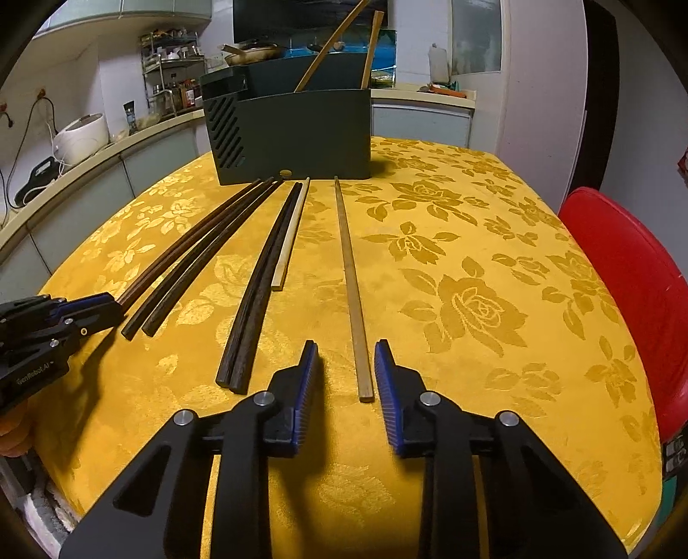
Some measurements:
Now find how far the short white stick at (290,241) is from the pale bamboo chopstick at (351,275).
=> 0.061 meters or so.
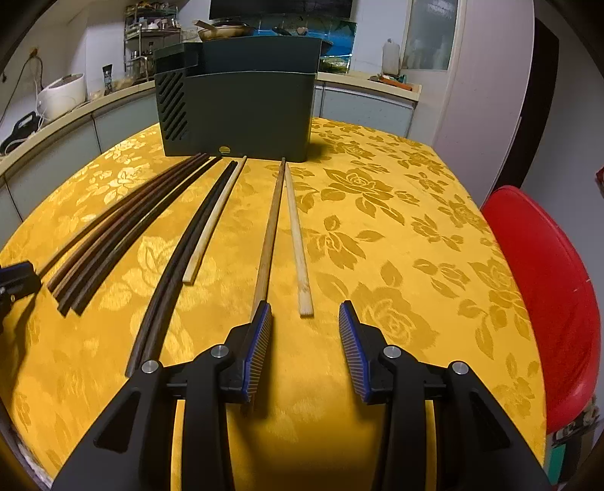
Now find how far the long dark chopstick at (177,261) is from the short light chopstick at (298,242).
=> 0.088 meters or so.
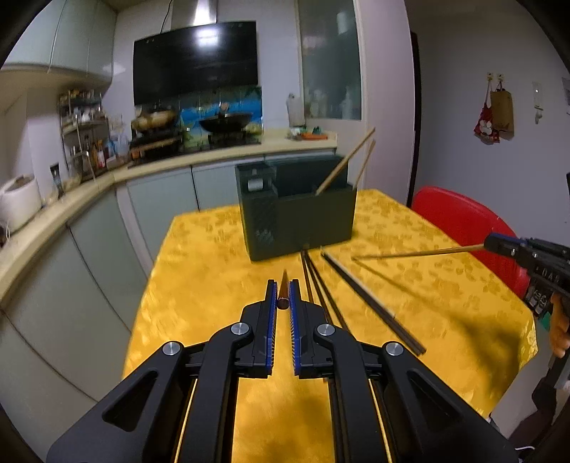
Now find how far the dark green utensil holder at (299,214) is from the yellow-clothed table at (214,270).
=> 0.178 meters or so.
